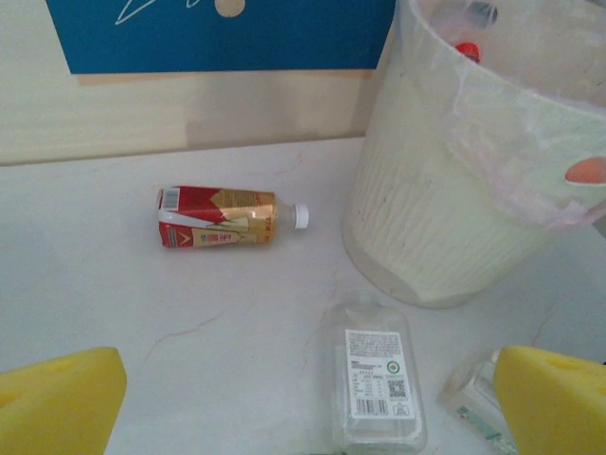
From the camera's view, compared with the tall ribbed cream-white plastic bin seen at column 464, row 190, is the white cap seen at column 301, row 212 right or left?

Left.

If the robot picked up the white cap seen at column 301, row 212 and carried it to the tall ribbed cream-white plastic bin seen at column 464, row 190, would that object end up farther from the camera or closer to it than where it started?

Closer.

